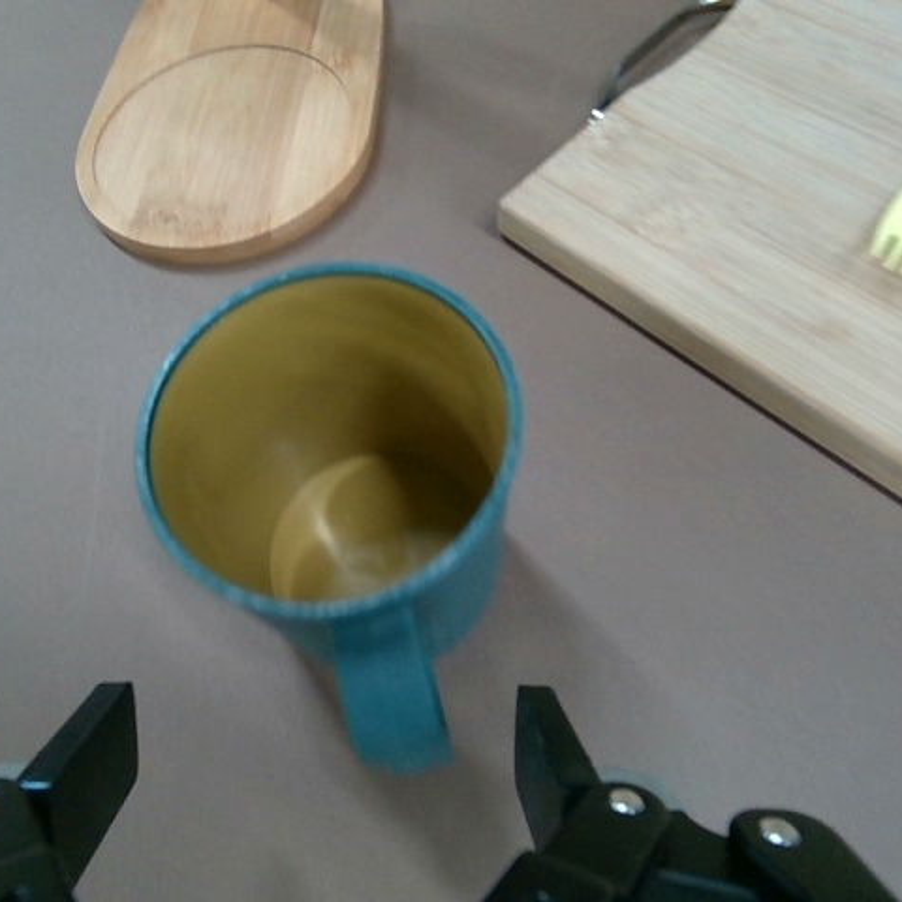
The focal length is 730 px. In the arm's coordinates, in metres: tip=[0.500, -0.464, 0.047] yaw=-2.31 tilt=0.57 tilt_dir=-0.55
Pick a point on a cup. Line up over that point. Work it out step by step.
Cup: at (329, 442)
Spot straight below the gripper: (361, 756)
Error right in the image ≈ -0.005 m
Error up in the image ≈ 0.092 m
Image right, in the arm's axes = (cos(yaw), sin(yaw)) = (cos(-2.31), sin(-2.31)) = (-0.674, -0.739)
Image up, in the arm's axes = (-sin(yaw), cos(yaw)) = (0.739, -0.674)
Move = error right · image right + error up · image up = -0.005 · (-0.674, -0.739) + 0.092 · (0.739, -0.674) = (0.071, -0.058) m
New position = tip + move = (0.500, -0.464) + (0.071, -0.058) = (0.571, -0.522) m
Length of the move = √(0.071² + (-0.058)²) = 0.092 m
Lined up to begin with (within 0.02 m)? 0.092 ≥ 0.02, so no
